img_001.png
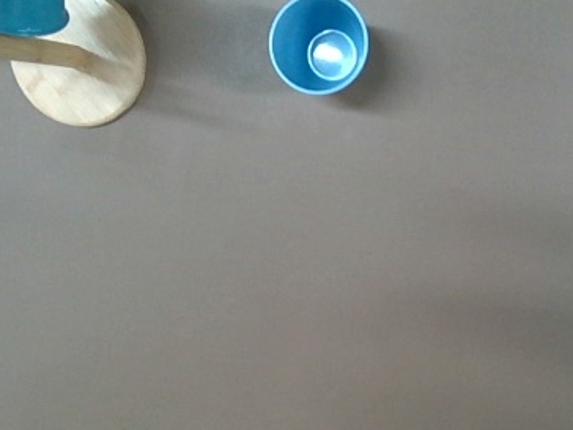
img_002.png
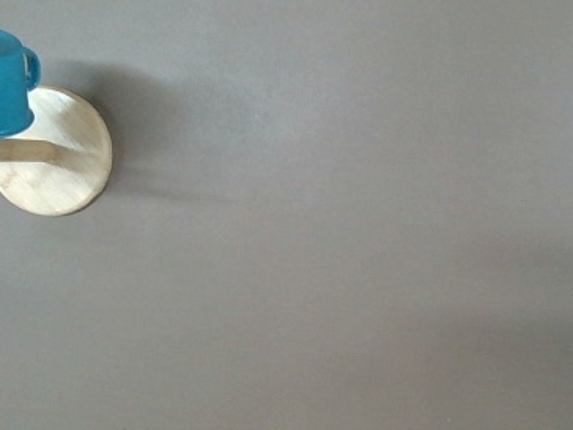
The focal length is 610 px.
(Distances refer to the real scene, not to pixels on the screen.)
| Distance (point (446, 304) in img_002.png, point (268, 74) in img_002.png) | 30 cm |
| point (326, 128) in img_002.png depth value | 62 cm |
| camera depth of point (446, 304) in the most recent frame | 62 cm |
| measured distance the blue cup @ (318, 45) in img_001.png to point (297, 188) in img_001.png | 14 cm |
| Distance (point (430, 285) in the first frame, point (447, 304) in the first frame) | 3 cm |
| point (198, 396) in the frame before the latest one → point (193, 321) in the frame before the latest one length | 9 cm |
